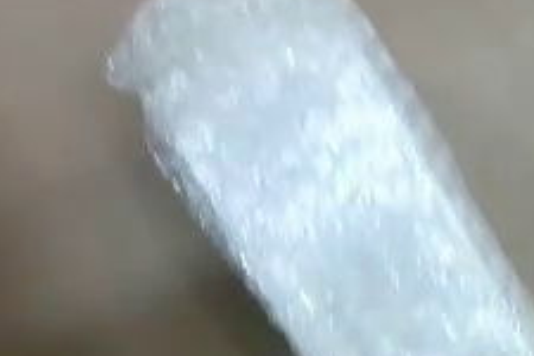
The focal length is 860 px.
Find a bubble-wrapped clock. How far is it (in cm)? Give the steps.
Pixel: (359, 271)
Opposite edges: (287, 342), (480, 216)
Apparent span = √((480 - 287)² + (342 - 216)²) = 230 px
True span ≈ 5.3 cm
Distance from the camera = focal length × true span / apparent span = 860 × 5.3 / 230 = 19.8 cm
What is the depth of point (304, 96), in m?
0.19
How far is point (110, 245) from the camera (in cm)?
27.4
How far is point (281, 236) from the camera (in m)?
0.19
